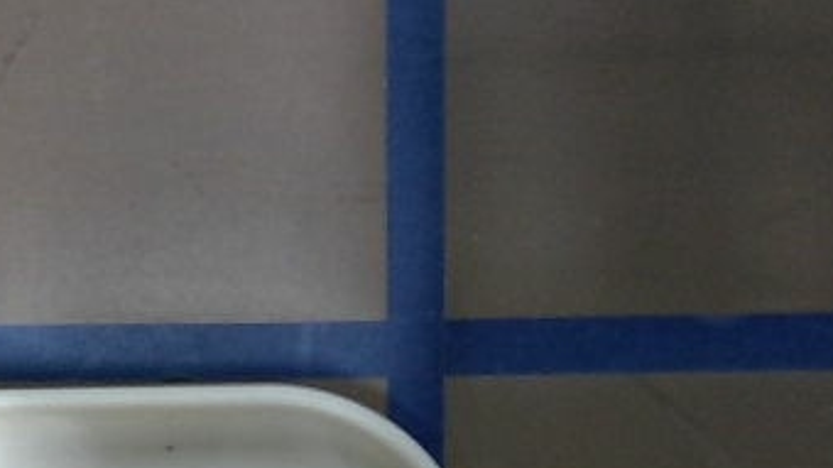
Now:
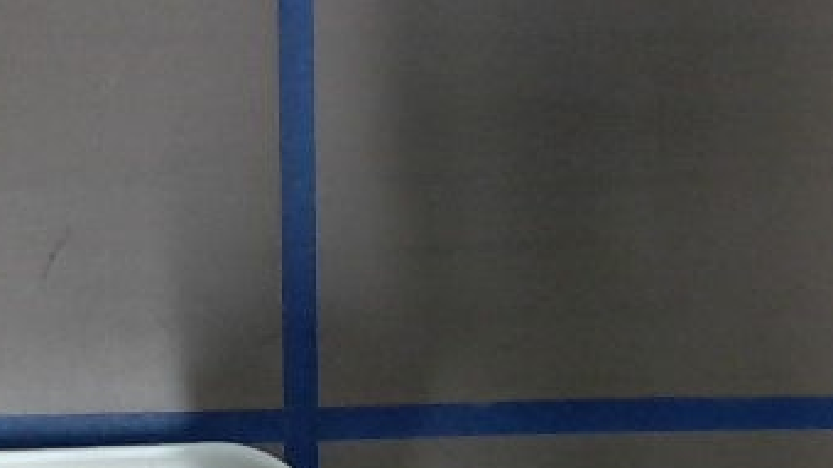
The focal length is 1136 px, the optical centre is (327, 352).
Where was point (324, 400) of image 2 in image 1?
[456, 308]
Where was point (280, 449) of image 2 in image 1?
[381, 391]
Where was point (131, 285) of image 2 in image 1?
[137, 112]
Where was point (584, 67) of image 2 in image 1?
out of view
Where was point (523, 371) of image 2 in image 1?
[795, 263]
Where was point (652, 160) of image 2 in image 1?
out of view
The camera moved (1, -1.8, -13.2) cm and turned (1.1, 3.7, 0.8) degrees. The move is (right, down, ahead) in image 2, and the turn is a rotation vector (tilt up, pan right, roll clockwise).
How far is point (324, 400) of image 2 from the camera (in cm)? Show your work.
In image 1: (456, 308)
Lens distortion: small
Without the rotation = (456, 308) rotated by (-1.1, -3.7, -0.8) degrees = (382, 329)
Shift in y = 329 - 400 = -71 px
Pixels from centre = 329 - 352 = -23 px
Depth = (focal length * move down - pixels from centre * move ahead) / shift = (1136 * (-1.8) - (-23) * (-13.2)) / (-71) = (-2044.8 - 303.6) / (-71) = -2348.4 / (-71) = 33.1 cm
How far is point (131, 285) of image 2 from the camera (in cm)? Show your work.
In image 1: (137, 112)
Lens distortion: small
Without the rotation = (137, 112) rotated by (-1.1, -3.7, -0.8) degrees = (58, 135)
Shift in y = 135 - 285 = -150 px
Pixels from centre = 135 - 352 = -217 px
Depth = (focal length * move down - pixels from centre * move ahead) / shift = (1136 * (-1.8) - (-217) * (-13.2)) / (-150) = (-2044.8 - 2864.4) / (-150) = -4909.2 / (-150) = 32.7 cm
